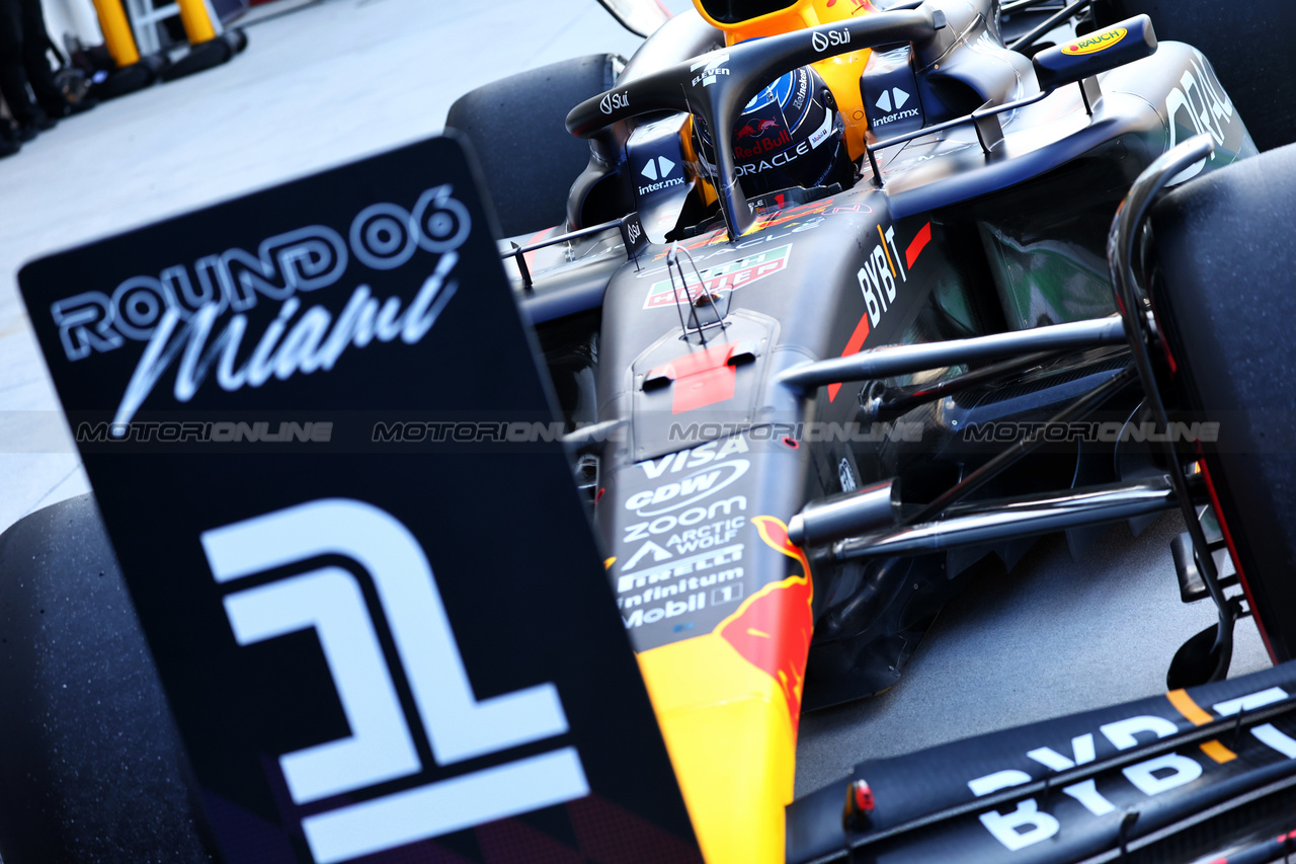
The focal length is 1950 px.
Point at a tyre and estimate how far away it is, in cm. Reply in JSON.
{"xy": [531, 138], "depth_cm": 438.4}
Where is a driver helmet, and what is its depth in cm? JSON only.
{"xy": [788, 138], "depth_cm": 351.0}
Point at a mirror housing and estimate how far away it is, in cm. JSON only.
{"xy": [1096, 54], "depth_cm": 314.3}
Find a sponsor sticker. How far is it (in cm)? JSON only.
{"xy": [722, 277], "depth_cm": 311.4}
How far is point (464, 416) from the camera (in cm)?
197.6
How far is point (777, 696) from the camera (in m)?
2.467
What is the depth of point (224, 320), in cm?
198.0
